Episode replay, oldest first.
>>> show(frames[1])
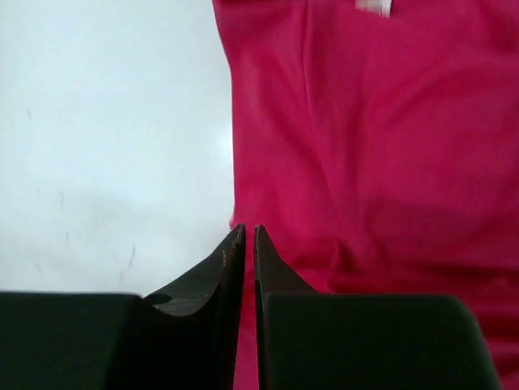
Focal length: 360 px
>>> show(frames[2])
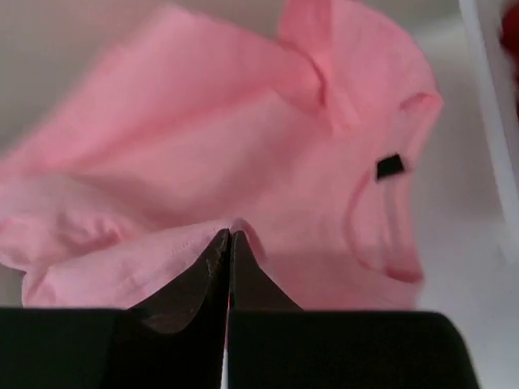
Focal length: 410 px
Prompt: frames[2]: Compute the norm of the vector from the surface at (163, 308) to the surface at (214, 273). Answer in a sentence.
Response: Measured point to point, the surface at (163, 308) and the surface at (214, 273) are 24 mm apart.

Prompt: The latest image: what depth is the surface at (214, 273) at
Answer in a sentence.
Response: From the lens, the surface at (214, 273) is about 103 mm away.

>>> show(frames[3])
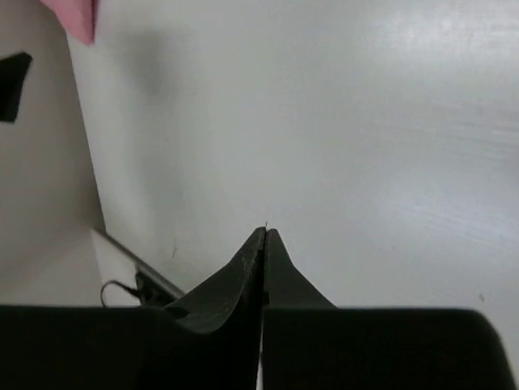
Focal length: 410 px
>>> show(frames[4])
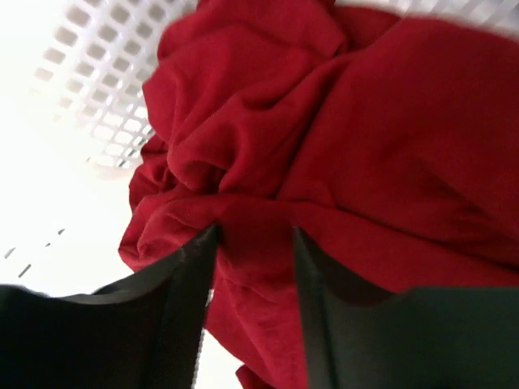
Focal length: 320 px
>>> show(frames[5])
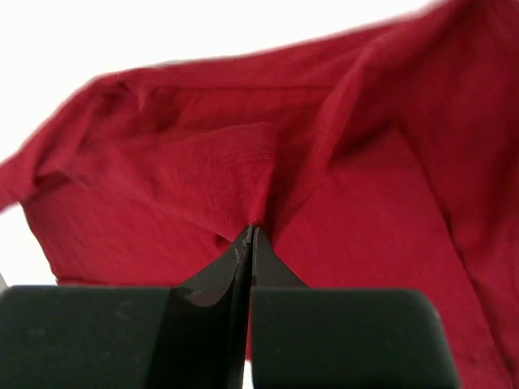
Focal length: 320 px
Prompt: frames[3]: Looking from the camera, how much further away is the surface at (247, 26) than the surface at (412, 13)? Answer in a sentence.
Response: Seen from the camera, the surface at (247, 26) lies further off than the surface at (412, 13) by about 111 mm.

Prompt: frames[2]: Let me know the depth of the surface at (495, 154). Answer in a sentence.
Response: From where the picture was taken, the surface at (495, 154) is about 348 mm away.

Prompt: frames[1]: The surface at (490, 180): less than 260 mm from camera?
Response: Yes.

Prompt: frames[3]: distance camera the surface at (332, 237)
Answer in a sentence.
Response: The camera is separated from the surface at (332, 237) by 351 mm.

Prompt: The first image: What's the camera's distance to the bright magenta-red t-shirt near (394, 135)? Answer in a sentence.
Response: The bright magenta-red t-shirt near (394, 135) lies at roughly 208 mm from the camera.

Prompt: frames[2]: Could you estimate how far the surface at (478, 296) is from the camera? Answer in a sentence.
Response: From where the picture was taken, the surface at (478, 296) is about 417 mm away.

